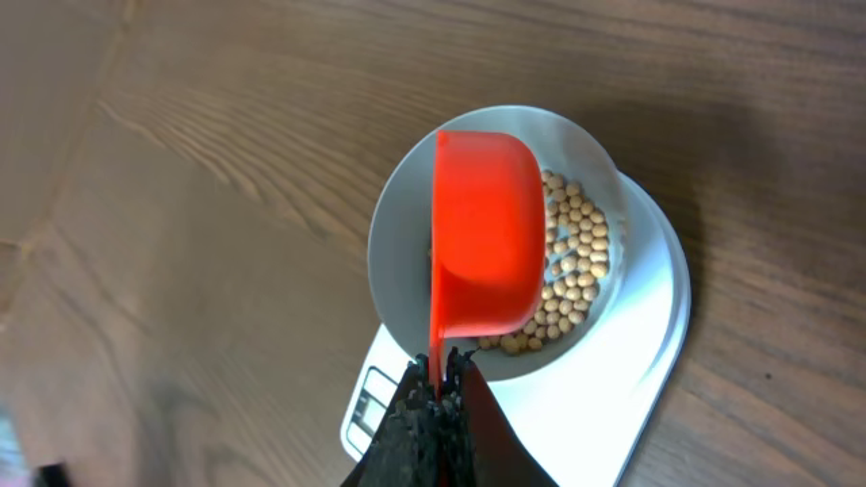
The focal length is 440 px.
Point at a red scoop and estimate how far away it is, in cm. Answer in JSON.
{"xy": [489, 195], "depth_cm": 10.4}
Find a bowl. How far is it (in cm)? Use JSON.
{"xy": [566, 149], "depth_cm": 19.1}
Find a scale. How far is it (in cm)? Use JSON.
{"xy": [578, 405], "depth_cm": 19.8}
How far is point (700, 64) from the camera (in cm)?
23.5
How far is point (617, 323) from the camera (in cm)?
19.3
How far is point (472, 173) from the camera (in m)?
0.11
